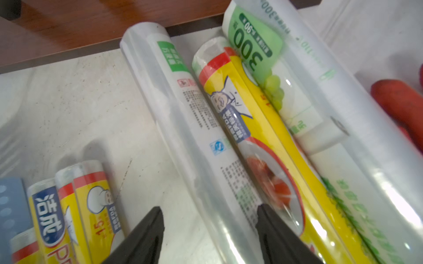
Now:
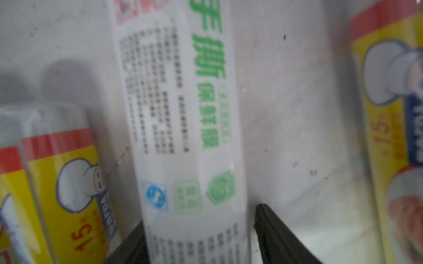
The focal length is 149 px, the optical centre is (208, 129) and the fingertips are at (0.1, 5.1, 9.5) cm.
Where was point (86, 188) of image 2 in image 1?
[101, 201]
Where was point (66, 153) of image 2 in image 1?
[91, 183]
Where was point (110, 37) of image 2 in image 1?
[112, 123]
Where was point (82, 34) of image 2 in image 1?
[99, 126]
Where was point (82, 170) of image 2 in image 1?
[99, 192]
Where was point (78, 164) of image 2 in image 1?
[96, 188]
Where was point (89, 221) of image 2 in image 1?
[102, 219]
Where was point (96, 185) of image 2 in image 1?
[106, 200]
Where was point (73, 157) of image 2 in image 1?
[94, 185]
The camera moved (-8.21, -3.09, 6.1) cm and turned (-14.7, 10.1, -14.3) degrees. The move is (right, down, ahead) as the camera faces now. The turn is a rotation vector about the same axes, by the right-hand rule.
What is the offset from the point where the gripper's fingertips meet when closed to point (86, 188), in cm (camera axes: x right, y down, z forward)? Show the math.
Same point in image 1: (101, 201)
Lens distortion: small, but non-square pixels can throw off triangulation
Depth ~ 8.1 cm
Right of the camera ~ -6.7 cm
Down from the camera ~ 3.0 cm
From the fingertips = (right, down, depth) - fingertips = (-6.7, 3.0, 8.1) - (0.1, 5.1, 9.5) = (-6.8, -2.1, -1.4) cm
Between the fingers? no
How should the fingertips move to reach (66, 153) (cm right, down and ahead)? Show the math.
Same point in image 1: (91, 183)
Lens distortion: small, but non-square pixels can throw off triangulation
Depth ~ 7.6 cm
Right of the camera = (x - centre x) * depth / focal length = (66 - 208) * 7.6 / 149 = -7.2 cm
Down from the camera = (y - centre y) * depth / focal length = (153 - 129) * 7.6 / 149 = 1.2 cm
From the fingertips = (right, down, depth) - fingertips = (-7.2, 1.2, 7.6) - (0.1, 5.1, 9.5) = (-7.3, -3.9, -1.9) cm
Between the fingers? no
